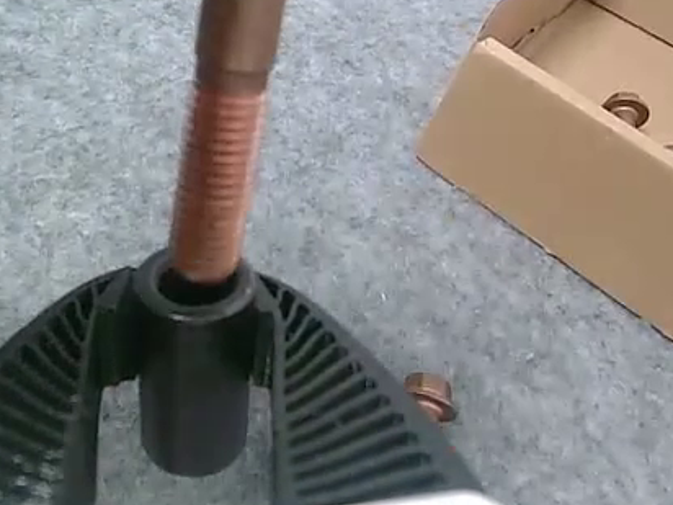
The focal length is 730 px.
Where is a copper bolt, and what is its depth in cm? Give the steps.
Location: (433, 391)
Endpoints: (416, 373), (454, 417)
Apparent span = √((454 - 416)² + (417 - 373)²) = 58 px
True span ≈ 1.9 cm
Distance = focal length × true span / apparent span = 730 × 1.9 / 58 = 23.9 cm
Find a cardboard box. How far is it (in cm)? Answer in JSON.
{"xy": [636, 7], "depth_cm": 40.7}
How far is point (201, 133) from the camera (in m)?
0.100
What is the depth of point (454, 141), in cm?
30.1
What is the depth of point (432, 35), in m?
0.377
